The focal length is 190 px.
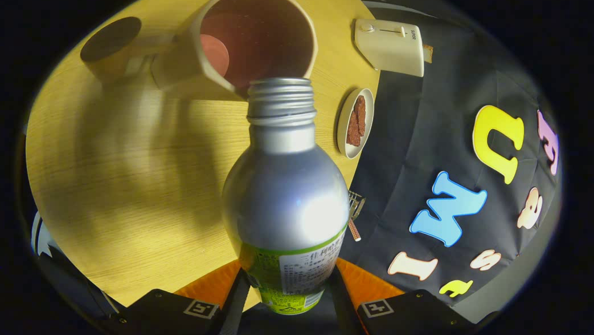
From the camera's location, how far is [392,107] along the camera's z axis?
0.70 m

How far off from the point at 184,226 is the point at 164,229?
0.03 m

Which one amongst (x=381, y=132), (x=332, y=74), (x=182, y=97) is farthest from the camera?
(x=381, y=132)

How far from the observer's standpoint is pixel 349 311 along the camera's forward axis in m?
0.06

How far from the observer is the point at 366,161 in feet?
2.61

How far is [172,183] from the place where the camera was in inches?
7.09

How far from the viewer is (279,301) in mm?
100

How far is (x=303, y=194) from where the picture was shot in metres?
0.07

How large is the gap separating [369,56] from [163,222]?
0.61 m

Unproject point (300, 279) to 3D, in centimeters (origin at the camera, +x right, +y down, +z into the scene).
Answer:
(0.2, 7.0, 8.6)

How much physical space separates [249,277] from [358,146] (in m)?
0.52

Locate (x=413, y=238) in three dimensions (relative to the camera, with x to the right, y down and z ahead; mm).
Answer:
(567, 371, 711)

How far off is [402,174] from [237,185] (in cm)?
80.9

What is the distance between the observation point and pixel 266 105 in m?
0.07

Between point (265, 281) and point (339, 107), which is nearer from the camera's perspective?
point (265, 281)

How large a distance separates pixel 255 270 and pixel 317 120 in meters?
0.33

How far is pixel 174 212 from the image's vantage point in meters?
0.19

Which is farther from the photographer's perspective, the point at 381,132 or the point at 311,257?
the point at 381,132

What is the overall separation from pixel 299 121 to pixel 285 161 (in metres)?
0.02

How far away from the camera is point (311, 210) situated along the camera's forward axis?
0.234 ft

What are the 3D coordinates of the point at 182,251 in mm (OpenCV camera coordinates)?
(-165, 134, 204)

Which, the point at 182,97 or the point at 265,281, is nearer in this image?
the point at 265,281

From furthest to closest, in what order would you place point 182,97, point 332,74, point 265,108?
1. point 332,74
2. point 182,97
3. point 265,108
